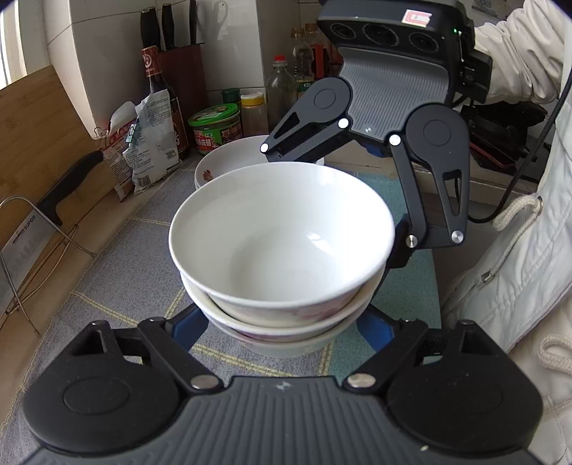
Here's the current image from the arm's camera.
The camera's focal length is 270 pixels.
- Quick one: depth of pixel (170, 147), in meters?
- 0.431 meters.
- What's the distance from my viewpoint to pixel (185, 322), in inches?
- 4.3 inches.
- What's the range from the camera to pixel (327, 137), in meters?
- 0.169 meters.
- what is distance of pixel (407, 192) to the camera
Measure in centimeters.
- 13.8 centimeters.
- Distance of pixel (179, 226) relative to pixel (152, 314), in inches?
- 6.4 inches.
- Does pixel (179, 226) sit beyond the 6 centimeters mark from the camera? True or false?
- True.
